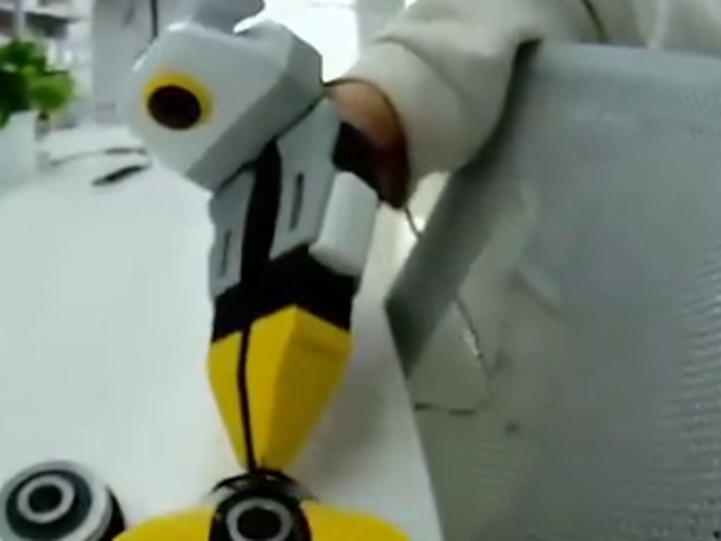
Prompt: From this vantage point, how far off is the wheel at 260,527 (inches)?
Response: 4.5

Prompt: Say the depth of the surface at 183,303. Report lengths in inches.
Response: 10.5

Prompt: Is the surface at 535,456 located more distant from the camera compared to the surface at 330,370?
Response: Yep

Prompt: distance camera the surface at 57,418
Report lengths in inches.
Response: 6.2

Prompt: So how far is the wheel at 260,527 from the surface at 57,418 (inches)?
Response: 4.5

